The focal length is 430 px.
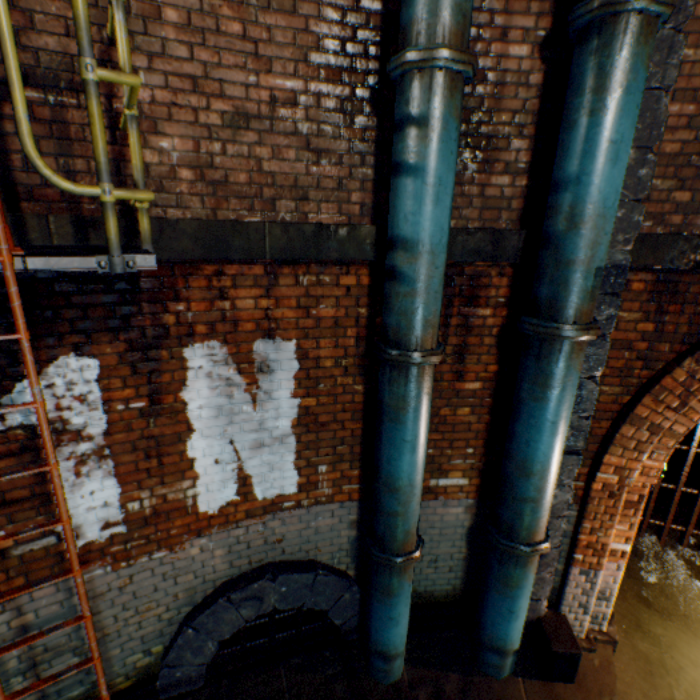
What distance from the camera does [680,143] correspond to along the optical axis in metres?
3.67

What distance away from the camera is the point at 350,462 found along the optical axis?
4228 mm

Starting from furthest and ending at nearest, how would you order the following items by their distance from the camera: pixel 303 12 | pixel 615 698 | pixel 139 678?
pixel 615 698 > pixel 139 678 > pixel 303 12

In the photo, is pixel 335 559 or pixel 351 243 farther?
pixel 335 559

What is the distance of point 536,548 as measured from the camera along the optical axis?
13.1 feet

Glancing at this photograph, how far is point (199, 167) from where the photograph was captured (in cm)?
313

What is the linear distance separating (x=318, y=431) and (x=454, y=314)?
5.54 ft

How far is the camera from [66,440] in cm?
310

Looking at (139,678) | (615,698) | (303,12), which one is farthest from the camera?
(615,698)

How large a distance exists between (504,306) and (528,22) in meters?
2.17

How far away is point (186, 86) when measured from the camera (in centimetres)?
299

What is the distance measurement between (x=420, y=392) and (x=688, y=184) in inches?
112

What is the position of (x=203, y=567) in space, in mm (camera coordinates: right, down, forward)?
(-1419, 2110, 3950)

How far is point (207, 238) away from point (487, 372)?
111 inches

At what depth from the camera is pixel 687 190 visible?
12.3 ft

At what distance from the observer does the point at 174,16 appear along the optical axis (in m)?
2.87

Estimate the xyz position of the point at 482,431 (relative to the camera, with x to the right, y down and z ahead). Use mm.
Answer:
(1360, 858, 4384)

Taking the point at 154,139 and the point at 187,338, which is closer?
the point at 154,139

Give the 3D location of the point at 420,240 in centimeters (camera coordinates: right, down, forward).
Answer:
(51, -78, 319)

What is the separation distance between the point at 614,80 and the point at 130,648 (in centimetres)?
604

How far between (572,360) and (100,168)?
3.48 meters

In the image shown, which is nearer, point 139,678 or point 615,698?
point 139,678

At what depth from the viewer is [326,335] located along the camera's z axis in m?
3.81
